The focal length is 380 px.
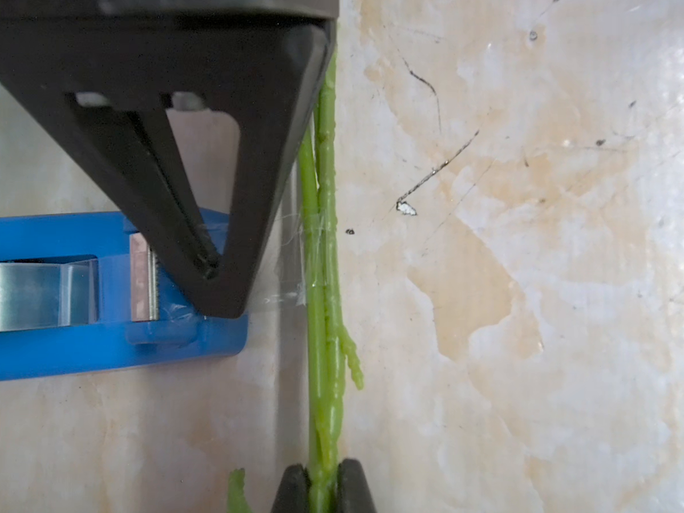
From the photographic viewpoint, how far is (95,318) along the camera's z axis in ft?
0.410

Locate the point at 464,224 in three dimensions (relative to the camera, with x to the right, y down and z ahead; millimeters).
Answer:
(40, -10, 132)

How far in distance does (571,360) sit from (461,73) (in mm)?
95

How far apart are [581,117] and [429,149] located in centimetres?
4.6

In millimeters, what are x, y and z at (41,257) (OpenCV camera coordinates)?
(-106, 0, 128)

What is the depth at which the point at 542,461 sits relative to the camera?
117mm

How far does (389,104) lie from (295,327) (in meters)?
0.084

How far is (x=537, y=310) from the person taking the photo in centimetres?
12.3

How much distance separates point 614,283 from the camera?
0.119m

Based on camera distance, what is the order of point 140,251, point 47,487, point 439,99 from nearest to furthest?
1. point 140,251
2. point 439,99
3. point 47,487

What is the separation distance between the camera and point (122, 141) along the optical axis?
84 millimetres

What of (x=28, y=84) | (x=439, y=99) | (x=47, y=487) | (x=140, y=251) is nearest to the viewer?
(x=28, y=84)

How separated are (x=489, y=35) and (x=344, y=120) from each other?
0.055 meters

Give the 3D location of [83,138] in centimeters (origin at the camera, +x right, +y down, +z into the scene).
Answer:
(-5.4, -2.3, 7.7)

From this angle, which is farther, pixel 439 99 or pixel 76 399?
pixel 76 399

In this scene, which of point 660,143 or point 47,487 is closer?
point 660,143

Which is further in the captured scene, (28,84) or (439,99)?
(439,99)

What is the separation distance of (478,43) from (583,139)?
0.151 ft

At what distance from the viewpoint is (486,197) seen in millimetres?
131

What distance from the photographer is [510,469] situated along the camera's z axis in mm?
119

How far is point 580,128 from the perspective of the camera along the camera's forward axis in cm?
12.6

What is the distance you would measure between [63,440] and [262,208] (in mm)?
162

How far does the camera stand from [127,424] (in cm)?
15.6
